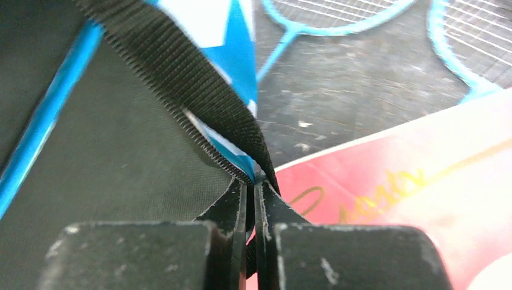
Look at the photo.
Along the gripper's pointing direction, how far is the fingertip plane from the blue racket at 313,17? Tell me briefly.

232 millimeters in the pointing direction.

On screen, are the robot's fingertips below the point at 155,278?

No.

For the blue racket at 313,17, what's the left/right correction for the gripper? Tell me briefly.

From here, 72 millimeters right.

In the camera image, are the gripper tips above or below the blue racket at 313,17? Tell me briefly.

The gripper tips appear below the blue racket at 313,17 in the camera image.

